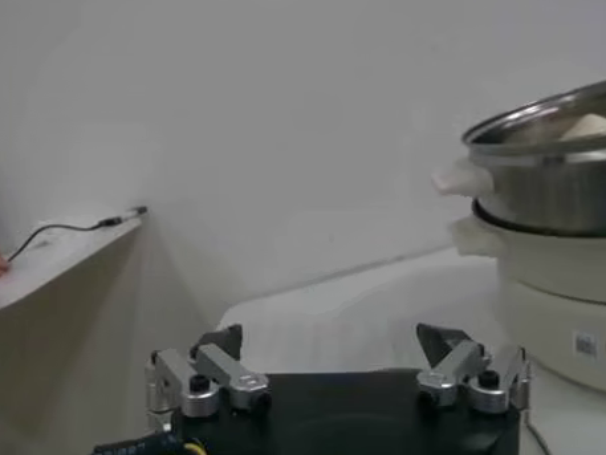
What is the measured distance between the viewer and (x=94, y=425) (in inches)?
35.84

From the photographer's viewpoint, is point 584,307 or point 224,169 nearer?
point 584,307

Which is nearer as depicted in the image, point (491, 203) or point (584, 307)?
point (584, 307)

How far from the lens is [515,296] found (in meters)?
0.398

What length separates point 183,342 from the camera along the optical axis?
0.851 metres

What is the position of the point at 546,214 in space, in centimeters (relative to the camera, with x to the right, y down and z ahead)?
(18.6, -1.0, 33.1)

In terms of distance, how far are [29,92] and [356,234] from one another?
23.79 inches

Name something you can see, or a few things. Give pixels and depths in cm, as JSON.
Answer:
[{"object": "steamer wall", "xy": [602, 181], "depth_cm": 29.1}]

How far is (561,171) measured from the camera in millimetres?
308

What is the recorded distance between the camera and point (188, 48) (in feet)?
2.311

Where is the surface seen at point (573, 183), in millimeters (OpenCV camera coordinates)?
(190, -31, 305)

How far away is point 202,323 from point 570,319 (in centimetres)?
65.1

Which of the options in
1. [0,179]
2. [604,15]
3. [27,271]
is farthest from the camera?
[0,179]

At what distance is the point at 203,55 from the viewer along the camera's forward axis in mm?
707

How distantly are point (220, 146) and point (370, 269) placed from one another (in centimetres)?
33.8

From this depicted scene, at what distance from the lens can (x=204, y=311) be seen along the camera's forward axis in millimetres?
831

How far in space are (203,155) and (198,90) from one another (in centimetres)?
10.6

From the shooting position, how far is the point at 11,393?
2.945 ft
